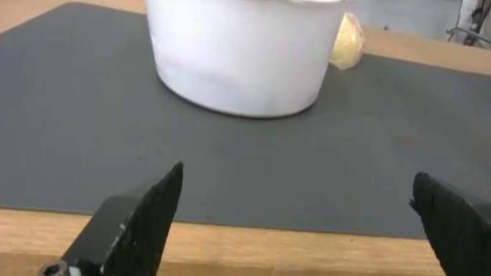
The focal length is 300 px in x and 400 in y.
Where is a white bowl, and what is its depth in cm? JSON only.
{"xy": [244, 28], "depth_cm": 25.1}
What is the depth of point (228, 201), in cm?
21.5
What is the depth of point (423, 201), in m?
0.123
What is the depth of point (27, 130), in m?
0.228
